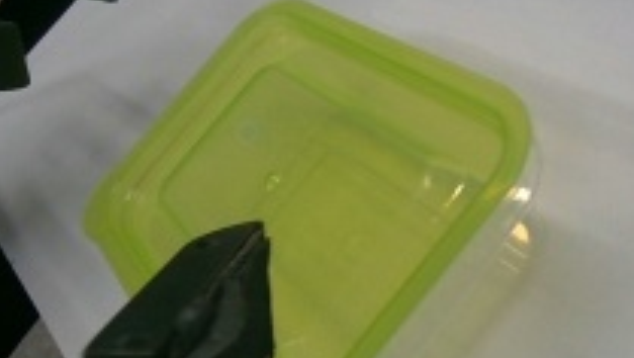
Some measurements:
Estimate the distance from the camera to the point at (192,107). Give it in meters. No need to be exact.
0.26
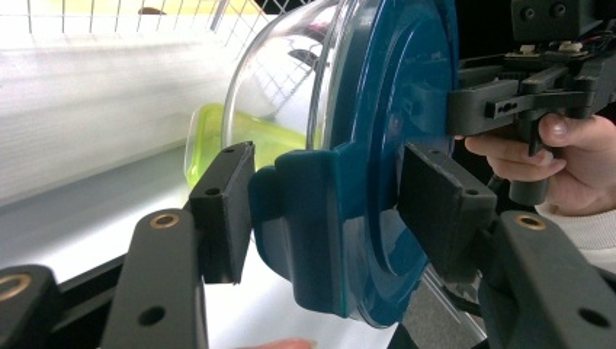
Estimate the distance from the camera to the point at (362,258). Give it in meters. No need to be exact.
0.11
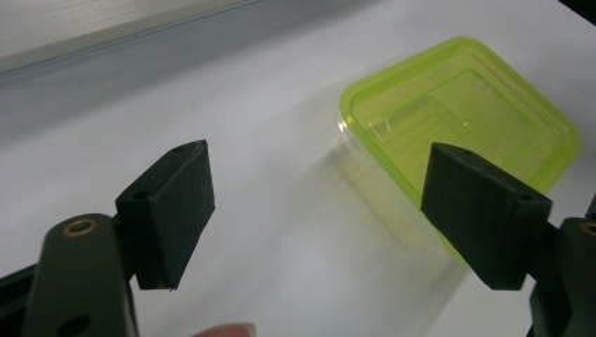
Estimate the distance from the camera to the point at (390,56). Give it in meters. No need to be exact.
0.27
